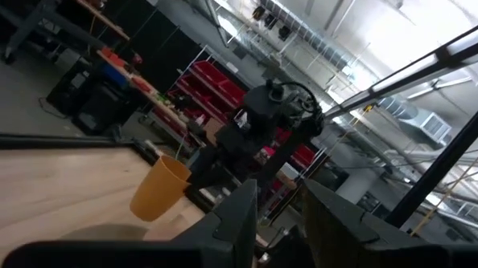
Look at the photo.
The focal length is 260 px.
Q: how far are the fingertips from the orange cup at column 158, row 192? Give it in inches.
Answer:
14.7 in
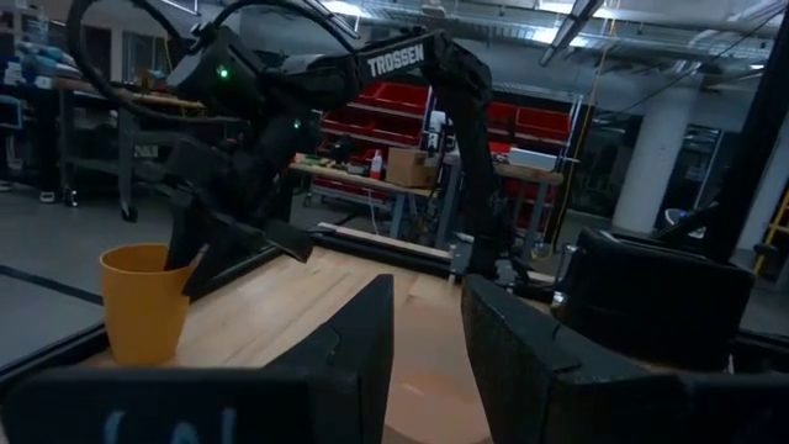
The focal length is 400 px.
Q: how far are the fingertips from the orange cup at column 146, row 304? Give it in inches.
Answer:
13.7 in
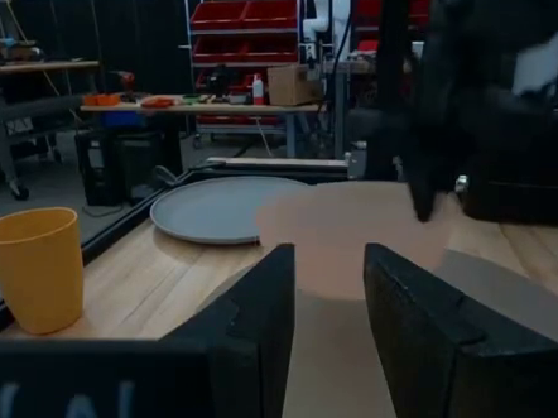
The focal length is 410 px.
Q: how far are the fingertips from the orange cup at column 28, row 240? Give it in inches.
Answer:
13.1 in
